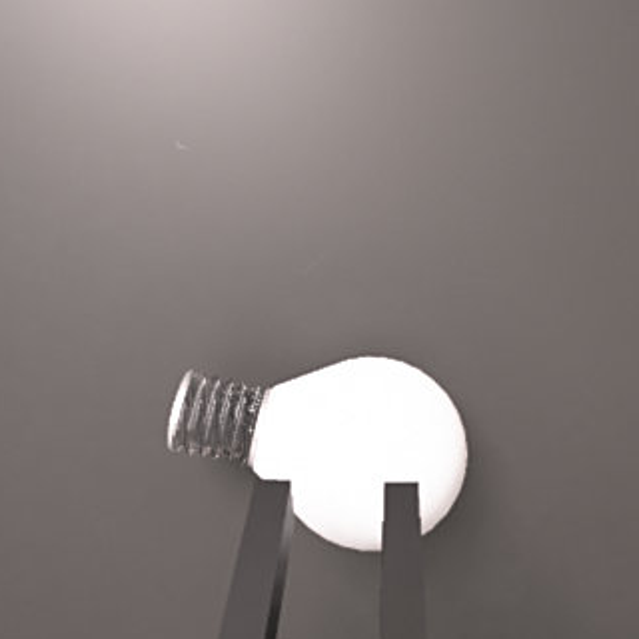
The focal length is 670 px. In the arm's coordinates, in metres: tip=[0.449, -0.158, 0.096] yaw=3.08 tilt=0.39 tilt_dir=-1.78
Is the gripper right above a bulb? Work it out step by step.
Bulb: at (334, 440)
Where the gripper would land: (338, 459)
Gap right in the picture: about 0.000 m
Gap up in the picture: about 0.005 m
Picture right, in the arm's axes = (cos(yaw), sin(yaw)) = (cos(3.08), sin(3.08)) = (-0.998, 0.062)
Picture up, in the arm's axes = (-sin(yaw), cos(yaw)) = (-0.062, -0.998)
Move = gap right * picture right + gap up * picture up = 0.000 * (-0.998, 0.062) + 0.005 * (-0.062, -0.998) = (0.000, -0.005) m
Target = tip + move = (0.449, -0.158) + (0.000, -0.005) = (0.449, -0.163) m
Distance to move = sqrt(0.000^2 + (-0.005)^2) = 0.005 m
Lined up (within 0.02 m)? 0.005 < 0.02, so yes
